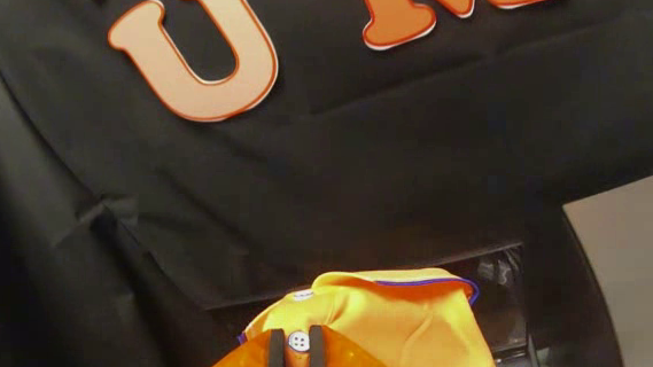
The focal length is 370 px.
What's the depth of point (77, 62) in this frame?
62.1 cm, roughly.
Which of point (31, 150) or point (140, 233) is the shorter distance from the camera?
Point (31, 150) is closer to the camera.
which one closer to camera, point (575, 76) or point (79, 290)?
The nearer one is point (575, 76).
